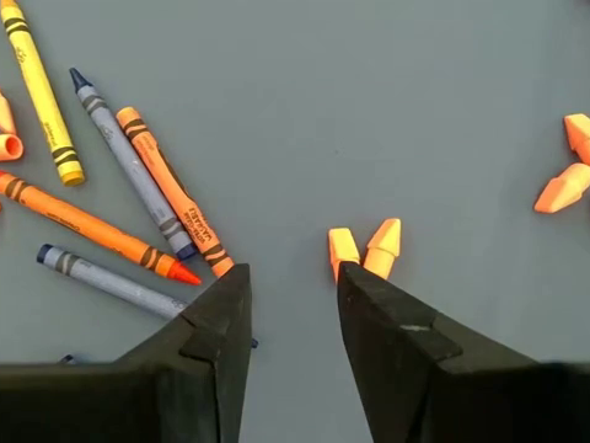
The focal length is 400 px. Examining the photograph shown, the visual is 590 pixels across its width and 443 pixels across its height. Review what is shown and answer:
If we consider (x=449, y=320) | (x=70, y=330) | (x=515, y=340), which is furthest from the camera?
(x=515, y=340)

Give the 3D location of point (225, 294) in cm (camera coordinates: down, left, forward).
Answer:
(1.5, 1.5, 8.4)

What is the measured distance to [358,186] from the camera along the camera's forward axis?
17.0cm

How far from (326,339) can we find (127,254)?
85mm

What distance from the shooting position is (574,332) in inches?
6.80

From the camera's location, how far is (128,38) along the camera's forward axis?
0.166 metres

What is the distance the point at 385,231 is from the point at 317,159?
0.132ft

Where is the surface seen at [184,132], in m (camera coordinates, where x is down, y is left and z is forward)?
(-0.037, 0.046, 0.164)

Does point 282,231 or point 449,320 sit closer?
point 449,320

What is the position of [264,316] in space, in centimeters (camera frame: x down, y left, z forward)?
(3.8, 1.2, 15.8)

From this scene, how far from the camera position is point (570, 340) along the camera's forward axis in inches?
6.78

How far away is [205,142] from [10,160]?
0.081 meters

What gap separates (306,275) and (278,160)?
0.159 ft

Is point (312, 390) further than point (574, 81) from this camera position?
No

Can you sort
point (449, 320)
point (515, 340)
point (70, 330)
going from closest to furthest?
point (449, 320) → point (70, 330) → point (515, 340)

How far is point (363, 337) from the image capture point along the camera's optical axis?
0.290 ft

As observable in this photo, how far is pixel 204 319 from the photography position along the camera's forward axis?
0.072 metres

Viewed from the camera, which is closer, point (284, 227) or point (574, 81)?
point (284, 227)

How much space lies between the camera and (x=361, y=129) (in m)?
0.173

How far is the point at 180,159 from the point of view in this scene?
0.532ft

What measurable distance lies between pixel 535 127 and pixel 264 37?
0.405ft

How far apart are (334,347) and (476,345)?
0.099 m

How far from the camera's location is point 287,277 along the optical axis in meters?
0.161
